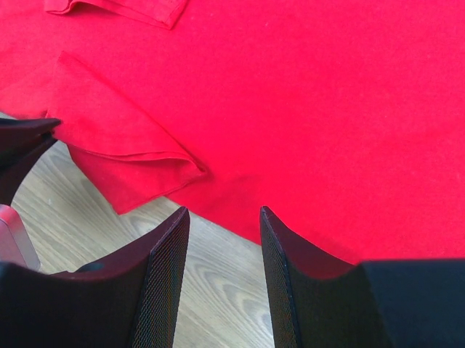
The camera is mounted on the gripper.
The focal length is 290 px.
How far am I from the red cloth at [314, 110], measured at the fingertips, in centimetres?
13.1 centimetres

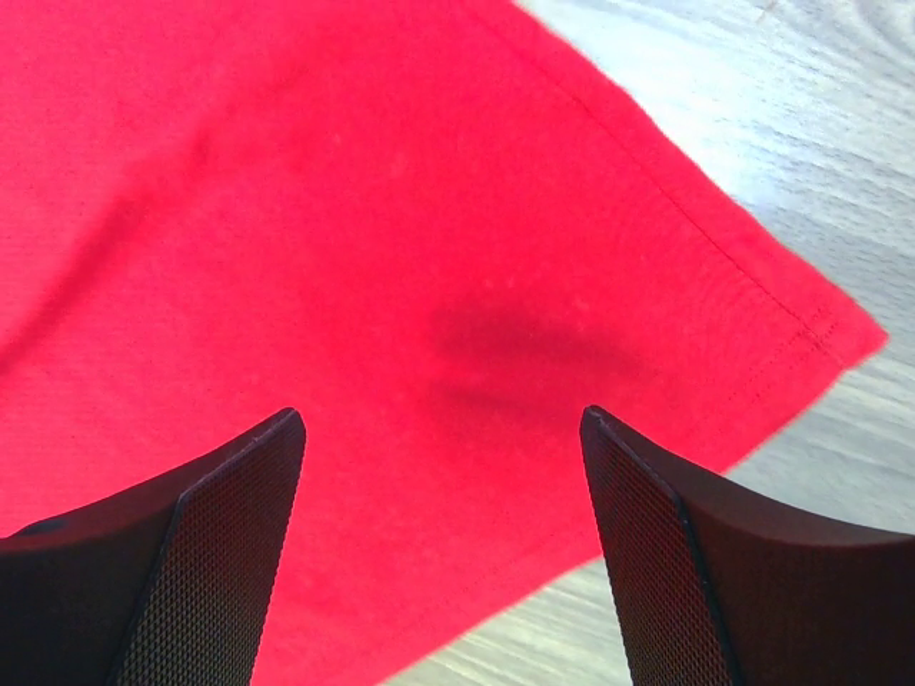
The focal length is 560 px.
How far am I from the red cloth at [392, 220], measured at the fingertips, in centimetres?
7.5 centimetres

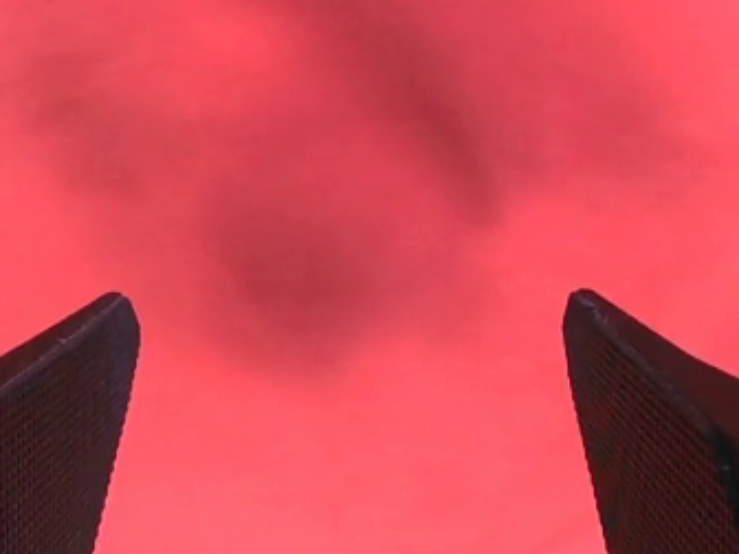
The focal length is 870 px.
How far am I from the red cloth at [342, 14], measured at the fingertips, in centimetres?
5.5 centimetres

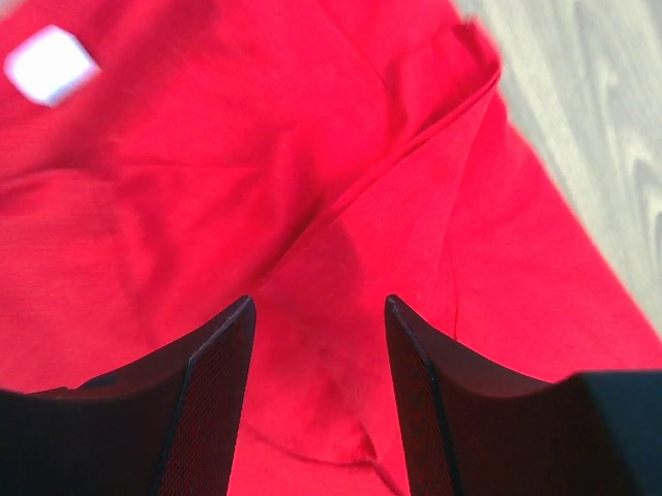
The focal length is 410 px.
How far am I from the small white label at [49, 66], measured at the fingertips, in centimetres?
13.6 centimetres

